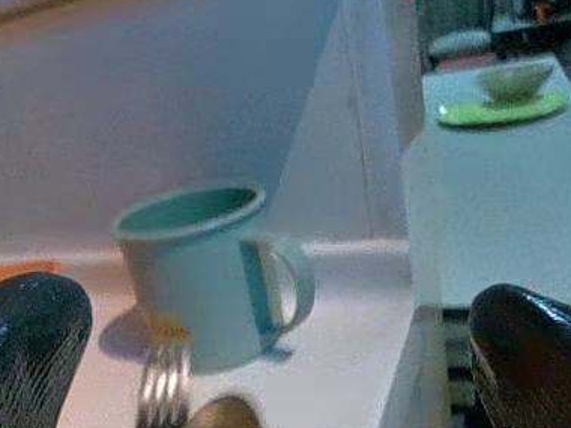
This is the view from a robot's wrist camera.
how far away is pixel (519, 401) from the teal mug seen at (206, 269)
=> About 0.211 metres.
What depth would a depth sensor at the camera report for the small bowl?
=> About 1.147 metres.
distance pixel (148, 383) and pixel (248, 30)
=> About 0.190 metres.
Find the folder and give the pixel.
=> I can't spot any folder.
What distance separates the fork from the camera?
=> About 0.272 metres.
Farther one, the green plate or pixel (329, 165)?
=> The green plate.
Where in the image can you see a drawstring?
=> I can't find the drawstring in this picture.
